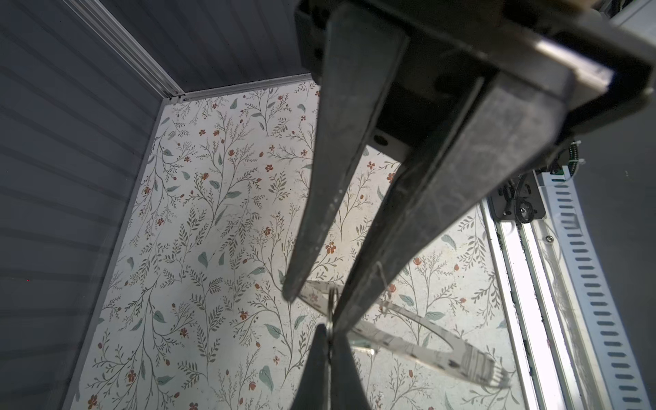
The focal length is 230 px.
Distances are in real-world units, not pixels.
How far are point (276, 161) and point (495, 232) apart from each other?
1.351 ft

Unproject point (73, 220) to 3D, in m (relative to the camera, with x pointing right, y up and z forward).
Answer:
(-0.496, -0.027, 0.447)

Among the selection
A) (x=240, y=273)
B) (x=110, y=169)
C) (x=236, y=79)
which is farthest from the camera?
(x=236, y=79)

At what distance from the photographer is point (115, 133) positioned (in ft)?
1.733

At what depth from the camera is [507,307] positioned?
0.324 m

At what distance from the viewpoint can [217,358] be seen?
376mm

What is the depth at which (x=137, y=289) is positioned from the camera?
0.446m

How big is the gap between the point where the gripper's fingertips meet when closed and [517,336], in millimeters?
357

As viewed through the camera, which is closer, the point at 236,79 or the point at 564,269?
the point at 564,269

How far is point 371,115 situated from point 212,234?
0.466m

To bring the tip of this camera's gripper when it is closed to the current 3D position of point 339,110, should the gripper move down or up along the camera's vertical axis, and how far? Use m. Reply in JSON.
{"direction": "up", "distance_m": 0.075}

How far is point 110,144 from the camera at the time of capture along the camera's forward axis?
515 mm

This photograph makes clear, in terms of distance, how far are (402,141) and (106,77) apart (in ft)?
2.341

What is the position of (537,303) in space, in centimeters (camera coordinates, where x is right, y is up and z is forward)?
(29.3, -12.9, 32.2)

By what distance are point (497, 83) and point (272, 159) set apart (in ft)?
1.529

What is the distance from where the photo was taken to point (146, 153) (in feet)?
1.896

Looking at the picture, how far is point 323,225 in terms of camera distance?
75 millimetres

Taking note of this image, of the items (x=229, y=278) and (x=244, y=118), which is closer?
(x=229, y=278)

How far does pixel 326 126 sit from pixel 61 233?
62.1cm

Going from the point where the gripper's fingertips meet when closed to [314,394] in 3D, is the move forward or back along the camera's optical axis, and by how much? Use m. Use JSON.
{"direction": "back", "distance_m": 0.032}

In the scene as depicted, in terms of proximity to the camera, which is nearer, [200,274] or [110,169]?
[200,274]

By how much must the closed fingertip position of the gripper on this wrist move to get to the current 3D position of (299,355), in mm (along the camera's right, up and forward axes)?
(-44, -166, 261)

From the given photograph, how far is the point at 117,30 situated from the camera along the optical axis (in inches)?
20.24

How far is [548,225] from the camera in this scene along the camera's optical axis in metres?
0.347

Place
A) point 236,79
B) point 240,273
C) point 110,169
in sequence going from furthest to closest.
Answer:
point 236,79 → point 110,169 → point 240,273

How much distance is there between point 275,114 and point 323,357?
20.79 inches

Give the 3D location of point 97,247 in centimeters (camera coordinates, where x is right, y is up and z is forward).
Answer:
(-48.7, -8.4, 48.4)
